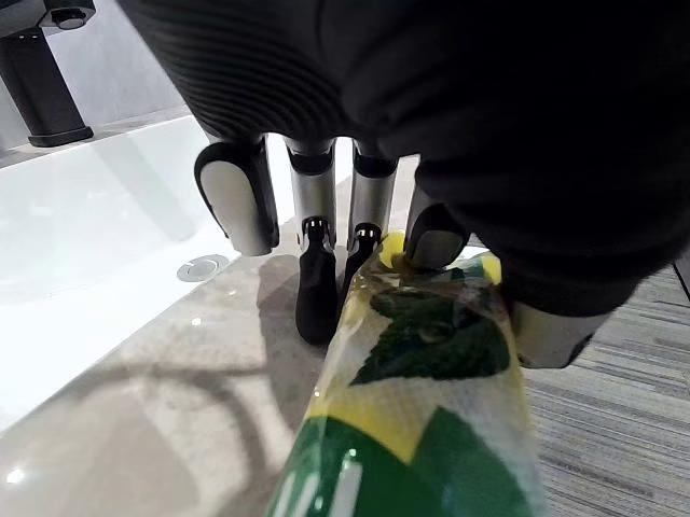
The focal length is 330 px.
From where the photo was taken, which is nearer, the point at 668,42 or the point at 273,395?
the point at 668,42

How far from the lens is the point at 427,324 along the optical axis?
8.1 centimetres

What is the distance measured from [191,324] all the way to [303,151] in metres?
0.092

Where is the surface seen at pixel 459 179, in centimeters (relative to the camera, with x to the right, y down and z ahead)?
(2.0, -1.7, 6.1)

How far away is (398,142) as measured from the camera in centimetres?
6.3

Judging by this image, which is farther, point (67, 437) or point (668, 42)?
point (67, 437)

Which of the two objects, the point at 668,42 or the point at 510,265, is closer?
the point at 668,42

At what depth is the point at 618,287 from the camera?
65 mm

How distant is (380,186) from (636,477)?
0.433ft

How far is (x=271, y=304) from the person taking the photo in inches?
6.10

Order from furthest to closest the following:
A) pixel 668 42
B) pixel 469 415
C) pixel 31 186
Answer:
pixel 31 186
pixel 469 415
pixel 668 42

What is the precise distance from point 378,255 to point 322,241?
2.5 cm

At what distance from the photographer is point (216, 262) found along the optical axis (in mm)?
371

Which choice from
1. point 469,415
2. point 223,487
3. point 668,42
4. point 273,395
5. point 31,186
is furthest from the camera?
point 31,186

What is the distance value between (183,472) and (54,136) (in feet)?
1.237

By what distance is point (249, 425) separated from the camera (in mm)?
107

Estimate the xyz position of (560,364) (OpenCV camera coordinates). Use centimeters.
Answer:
(6.0, 2.7, 9.5)

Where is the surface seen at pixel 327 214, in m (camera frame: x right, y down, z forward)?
(-0.012, -0.024, 0.135)

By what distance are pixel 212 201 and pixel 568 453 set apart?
0.470 feet

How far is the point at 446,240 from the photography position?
0.327 ft

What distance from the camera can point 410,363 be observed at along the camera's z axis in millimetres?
71

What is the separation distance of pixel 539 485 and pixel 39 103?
473 millimetres

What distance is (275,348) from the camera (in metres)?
0.134
